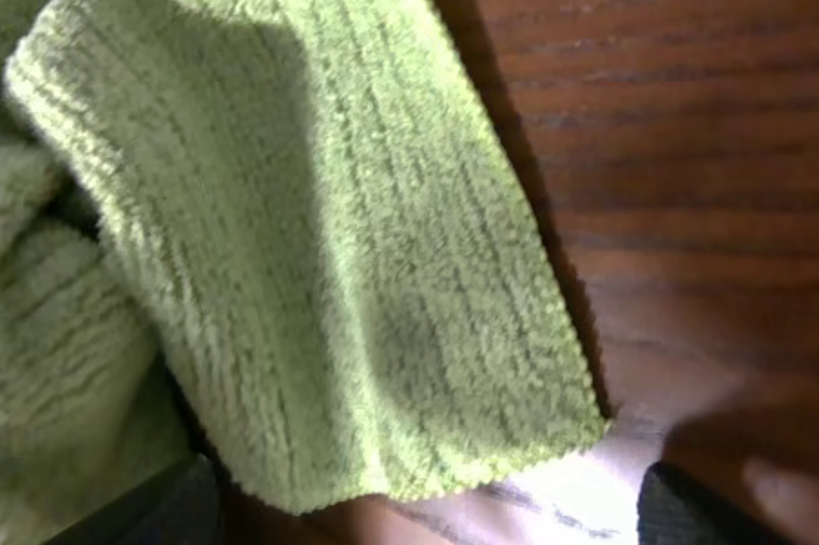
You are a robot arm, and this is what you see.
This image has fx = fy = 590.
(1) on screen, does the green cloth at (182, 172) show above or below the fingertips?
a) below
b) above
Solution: b
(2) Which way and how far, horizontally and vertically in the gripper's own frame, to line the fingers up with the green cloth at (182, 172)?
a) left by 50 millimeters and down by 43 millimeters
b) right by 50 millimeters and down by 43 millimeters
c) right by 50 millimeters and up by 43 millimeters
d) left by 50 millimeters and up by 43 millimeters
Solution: d
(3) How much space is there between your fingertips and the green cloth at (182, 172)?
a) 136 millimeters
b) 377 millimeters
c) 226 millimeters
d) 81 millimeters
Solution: d
